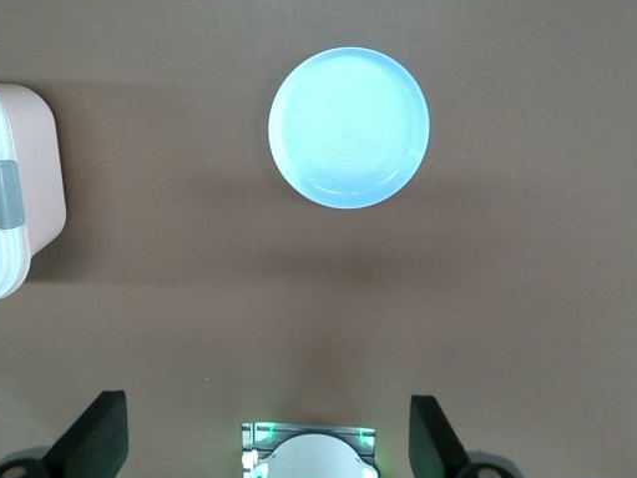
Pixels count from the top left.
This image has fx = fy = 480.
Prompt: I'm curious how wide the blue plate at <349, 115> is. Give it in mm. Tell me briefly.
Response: The blue plate at <349, 115> is approximately 185 millimeters in width.

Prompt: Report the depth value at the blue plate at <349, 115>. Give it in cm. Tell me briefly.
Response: The depth of the blue plate at <349, 115> is 56.5 centimeters.

